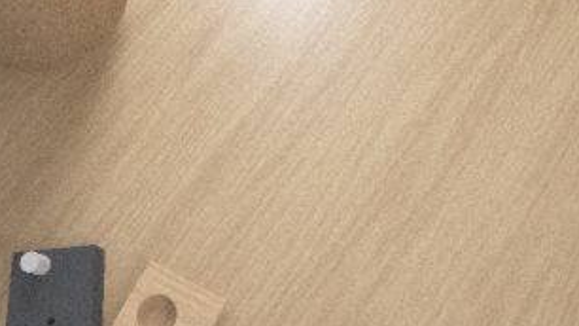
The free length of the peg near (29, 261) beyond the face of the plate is 18 millimetres.
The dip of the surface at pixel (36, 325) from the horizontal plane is 0 degrees.
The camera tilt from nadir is 23 degrees.
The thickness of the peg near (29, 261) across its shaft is 17 millimetres.
